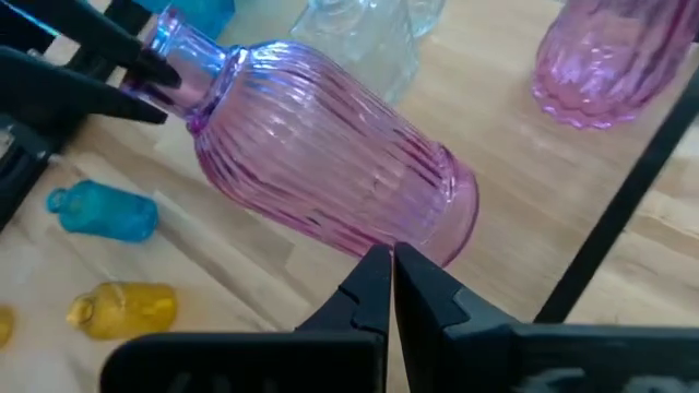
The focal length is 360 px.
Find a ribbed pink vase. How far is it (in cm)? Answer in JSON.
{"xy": [311, 153], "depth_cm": 11.0}
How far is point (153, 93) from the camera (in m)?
0.101
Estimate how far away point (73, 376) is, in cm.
44.6
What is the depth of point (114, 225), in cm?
42.3
